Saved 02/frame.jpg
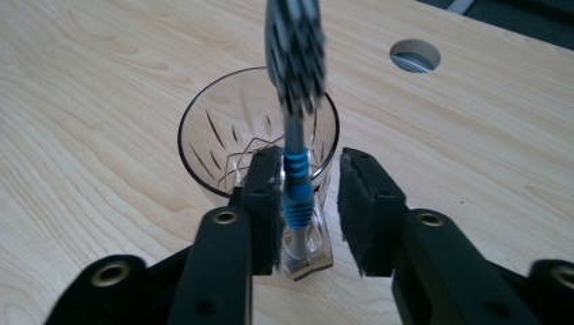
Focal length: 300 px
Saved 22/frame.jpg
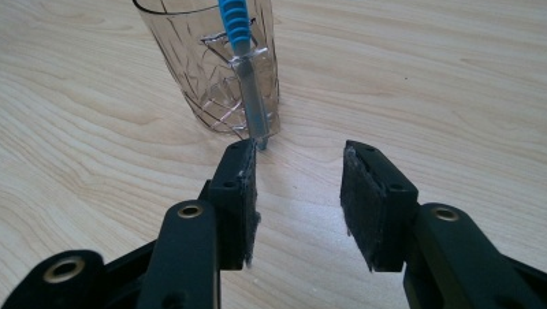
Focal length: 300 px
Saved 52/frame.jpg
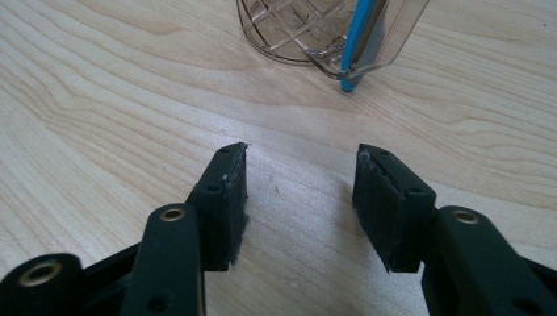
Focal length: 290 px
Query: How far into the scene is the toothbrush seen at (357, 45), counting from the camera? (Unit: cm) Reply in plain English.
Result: Around 10.5cm.
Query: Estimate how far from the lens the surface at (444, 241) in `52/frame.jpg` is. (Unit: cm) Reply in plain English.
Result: About 6.1cm from the camera.
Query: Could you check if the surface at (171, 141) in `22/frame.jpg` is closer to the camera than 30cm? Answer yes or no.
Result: yes
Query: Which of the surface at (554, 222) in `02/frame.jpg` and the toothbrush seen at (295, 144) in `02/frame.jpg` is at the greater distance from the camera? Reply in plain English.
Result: The surface at (554, 222) in `02/frame.jpg` is farther.
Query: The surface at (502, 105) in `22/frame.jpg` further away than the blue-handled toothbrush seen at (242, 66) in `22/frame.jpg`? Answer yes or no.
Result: yes
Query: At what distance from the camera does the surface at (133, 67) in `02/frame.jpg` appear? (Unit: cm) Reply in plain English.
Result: Close to 31.3cm.
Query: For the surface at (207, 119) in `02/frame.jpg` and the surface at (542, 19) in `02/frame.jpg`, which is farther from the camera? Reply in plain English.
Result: That's the surface at (542, 19) in `02/frame.jpg`.
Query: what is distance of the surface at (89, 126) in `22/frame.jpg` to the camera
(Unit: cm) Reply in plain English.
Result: Depth: 25.5cm.
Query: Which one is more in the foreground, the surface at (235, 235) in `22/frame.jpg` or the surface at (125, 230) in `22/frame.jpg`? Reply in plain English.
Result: Pretty sure it's the surface at (235, 235) in `22/frame.jpg`.
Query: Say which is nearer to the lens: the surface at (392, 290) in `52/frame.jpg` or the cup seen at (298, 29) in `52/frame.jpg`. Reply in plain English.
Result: I'd say the surface at (392, 290) in `52/frame.jpg`.
